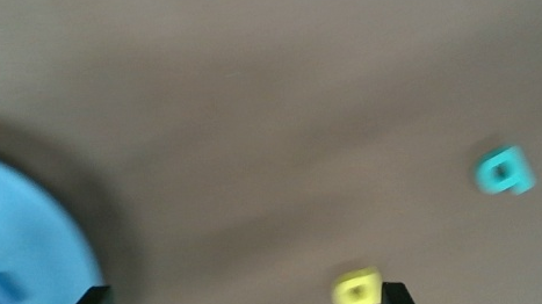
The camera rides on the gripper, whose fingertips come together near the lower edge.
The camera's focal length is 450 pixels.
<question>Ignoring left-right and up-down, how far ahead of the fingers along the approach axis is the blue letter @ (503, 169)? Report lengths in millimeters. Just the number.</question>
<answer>107</answer>
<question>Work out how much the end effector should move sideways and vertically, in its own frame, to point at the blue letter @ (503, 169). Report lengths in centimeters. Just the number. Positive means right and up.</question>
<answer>[14.5, 2.4]</answer>
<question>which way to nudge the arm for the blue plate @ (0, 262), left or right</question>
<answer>left</answer>
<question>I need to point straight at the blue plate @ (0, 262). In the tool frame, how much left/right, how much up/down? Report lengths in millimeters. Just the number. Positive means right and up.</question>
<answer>[-155, -30]</answer>
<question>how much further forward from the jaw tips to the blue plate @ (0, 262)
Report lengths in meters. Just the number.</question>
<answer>0.097</answer>
